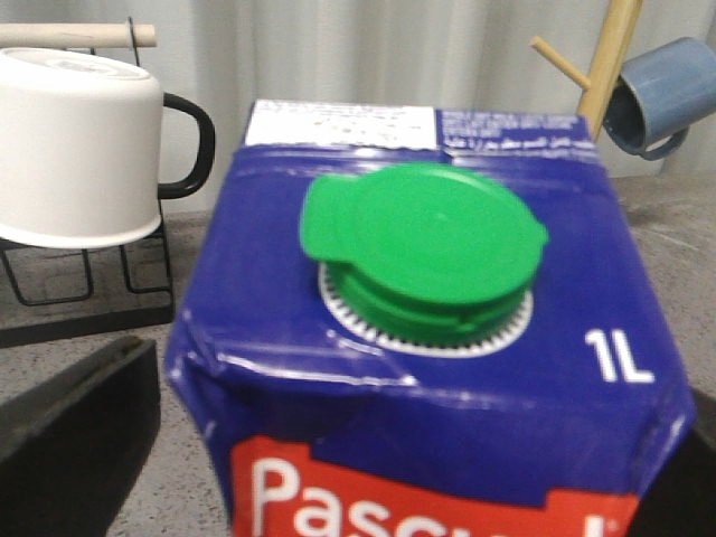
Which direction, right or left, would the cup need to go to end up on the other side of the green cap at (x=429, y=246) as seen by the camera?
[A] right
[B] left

A

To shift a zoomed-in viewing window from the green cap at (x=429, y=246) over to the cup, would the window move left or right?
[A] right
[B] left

B

